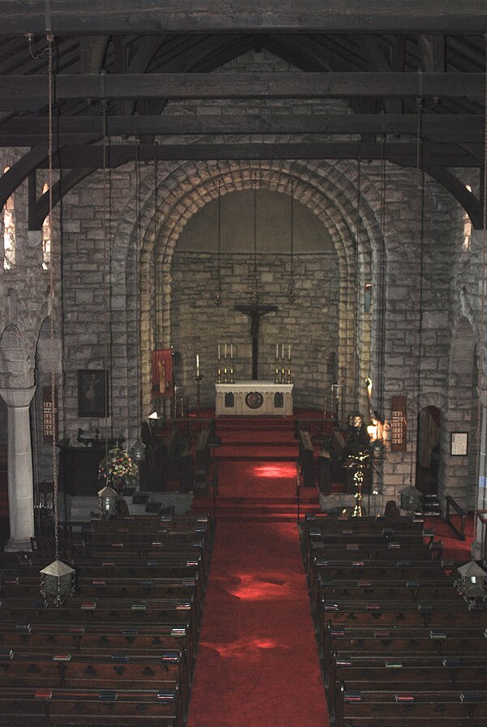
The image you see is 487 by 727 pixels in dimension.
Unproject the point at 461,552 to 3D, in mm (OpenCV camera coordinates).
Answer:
(4197, 3650, 17734)

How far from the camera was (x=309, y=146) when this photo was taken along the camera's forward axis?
1447cm

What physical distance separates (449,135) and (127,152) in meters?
5.39

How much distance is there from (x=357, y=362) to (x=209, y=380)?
22.0ft

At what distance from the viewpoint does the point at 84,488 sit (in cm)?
2019

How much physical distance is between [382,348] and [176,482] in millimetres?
5651

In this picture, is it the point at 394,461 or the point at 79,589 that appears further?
the point at 394,461

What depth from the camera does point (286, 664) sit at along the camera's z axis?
1218cm

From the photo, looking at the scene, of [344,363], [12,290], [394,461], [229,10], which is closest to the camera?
[229,10]

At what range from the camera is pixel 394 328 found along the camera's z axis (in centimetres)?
1969

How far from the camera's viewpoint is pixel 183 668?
34.6ft

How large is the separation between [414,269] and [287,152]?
5.79 metres

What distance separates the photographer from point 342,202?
21.0 m

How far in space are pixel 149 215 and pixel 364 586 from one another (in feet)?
33.9

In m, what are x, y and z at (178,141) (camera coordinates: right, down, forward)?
(-1.38, -4.70, 19.50)

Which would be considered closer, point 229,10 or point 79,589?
point 229,10

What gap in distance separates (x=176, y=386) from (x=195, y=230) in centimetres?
482

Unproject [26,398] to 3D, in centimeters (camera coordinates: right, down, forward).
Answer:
(-386, 63, 1636)

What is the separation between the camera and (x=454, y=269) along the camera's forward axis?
1905 cm

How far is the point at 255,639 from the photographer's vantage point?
1307 cm

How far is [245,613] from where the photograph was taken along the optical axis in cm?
1419

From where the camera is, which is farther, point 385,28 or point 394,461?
point 394,461

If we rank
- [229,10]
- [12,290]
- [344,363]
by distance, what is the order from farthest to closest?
[344,363] → [12,290] → [229,10]
